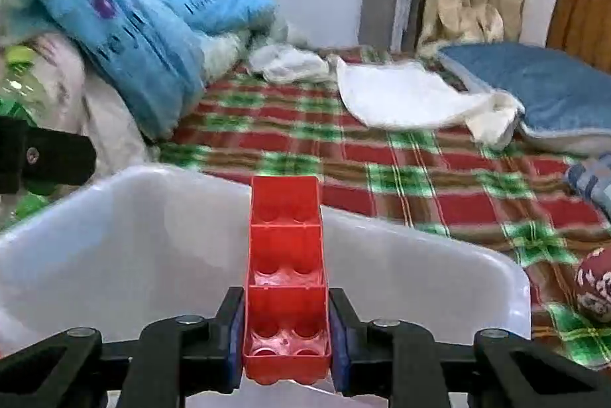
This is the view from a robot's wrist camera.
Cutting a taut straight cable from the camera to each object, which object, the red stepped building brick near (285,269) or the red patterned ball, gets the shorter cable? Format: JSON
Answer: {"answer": "the red stepped building brick"}
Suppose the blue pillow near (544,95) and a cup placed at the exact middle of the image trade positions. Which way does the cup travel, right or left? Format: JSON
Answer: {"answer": "right"}
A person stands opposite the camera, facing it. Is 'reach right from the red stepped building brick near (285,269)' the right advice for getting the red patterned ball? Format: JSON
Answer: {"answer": "no"}
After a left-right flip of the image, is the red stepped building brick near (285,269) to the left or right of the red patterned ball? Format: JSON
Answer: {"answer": "right"}
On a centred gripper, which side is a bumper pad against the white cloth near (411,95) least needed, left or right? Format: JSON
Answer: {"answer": "left"}
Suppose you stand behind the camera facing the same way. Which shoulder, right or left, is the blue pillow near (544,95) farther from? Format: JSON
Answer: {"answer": "left"}
